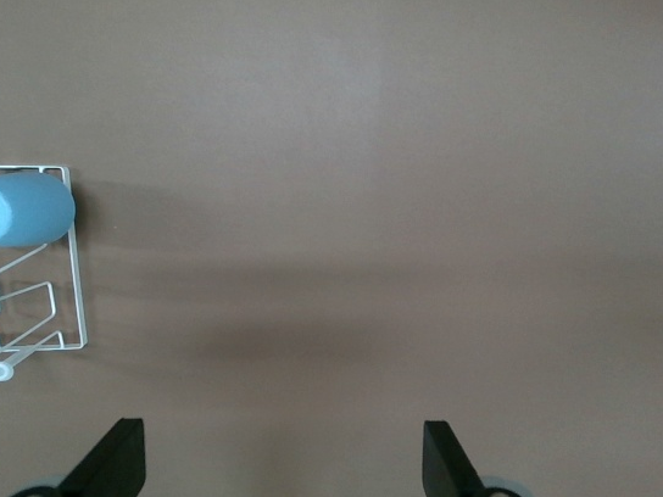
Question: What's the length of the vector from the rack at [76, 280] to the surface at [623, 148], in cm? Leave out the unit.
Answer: 70.9

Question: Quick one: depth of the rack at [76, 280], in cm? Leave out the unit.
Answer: 57.6

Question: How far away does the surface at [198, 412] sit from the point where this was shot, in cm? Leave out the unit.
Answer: 62.8

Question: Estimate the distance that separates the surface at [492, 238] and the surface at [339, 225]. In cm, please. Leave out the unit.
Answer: 20.0

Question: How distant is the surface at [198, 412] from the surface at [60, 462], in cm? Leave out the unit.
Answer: 20.3

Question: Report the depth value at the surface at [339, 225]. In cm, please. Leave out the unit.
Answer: 59.6

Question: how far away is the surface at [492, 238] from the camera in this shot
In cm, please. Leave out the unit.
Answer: 61.5

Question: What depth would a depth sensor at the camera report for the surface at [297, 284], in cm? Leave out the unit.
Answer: 60.5

